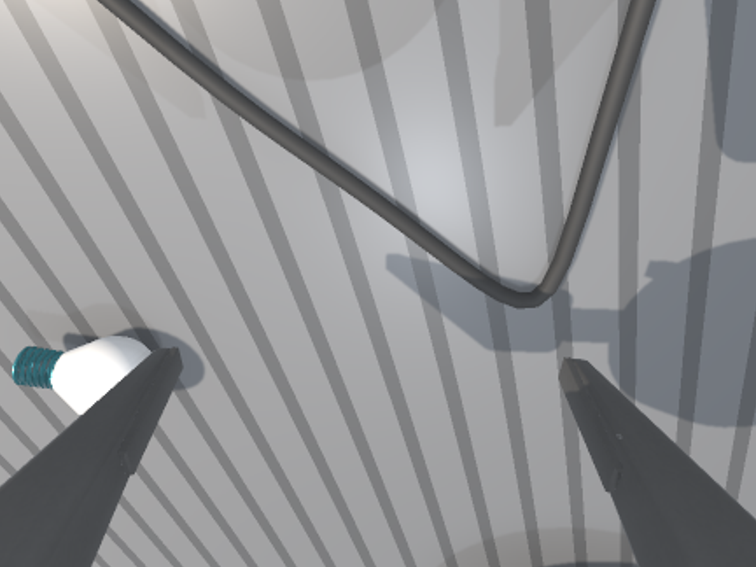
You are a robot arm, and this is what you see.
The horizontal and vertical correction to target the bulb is 3.8 in to the left and 1.9 in down.
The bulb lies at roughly 6.5 in from the camera.
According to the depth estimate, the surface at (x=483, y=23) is 4.9 in from the camera.
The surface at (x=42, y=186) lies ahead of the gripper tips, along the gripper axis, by 2.7 in.
